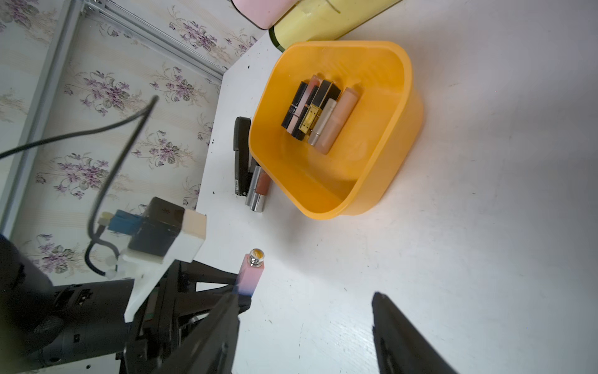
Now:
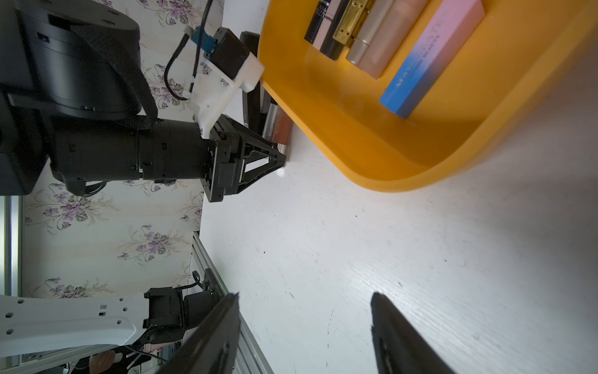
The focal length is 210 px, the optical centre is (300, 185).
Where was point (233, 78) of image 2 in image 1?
moved
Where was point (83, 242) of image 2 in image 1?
hidden
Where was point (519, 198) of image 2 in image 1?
[397, 223]
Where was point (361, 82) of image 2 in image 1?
[317, 155]
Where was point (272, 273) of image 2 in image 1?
[254, 305]
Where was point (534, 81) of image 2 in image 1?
[371, 167]
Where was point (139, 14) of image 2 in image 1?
[150, 94]
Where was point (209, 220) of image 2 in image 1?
hidden
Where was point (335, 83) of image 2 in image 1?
[302, 155]
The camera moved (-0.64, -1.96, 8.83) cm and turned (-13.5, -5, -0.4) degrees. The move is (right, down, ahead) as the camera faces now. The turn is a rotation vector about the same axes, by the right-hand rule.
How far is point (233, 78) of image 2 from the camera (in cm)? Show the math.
In image 1: it moved, so can't triangulate
Depth ≈ 20.0 cm
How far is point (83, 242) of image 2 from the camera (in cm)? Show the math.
In image 1: hidden, so can't triangulate
Depth ≈ 56.3 cm
